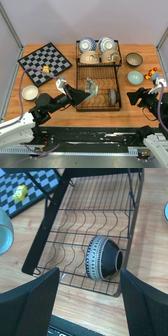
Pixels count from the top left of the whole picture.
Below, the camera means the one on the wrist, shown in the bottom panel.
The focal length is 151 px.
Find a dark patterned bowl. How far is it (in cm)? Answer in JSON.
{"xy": [102, 258], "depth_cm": 32.1}
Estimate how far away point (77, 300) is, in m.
0.420
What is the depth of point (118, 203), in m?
0.494
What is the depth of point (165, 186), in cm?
45.9
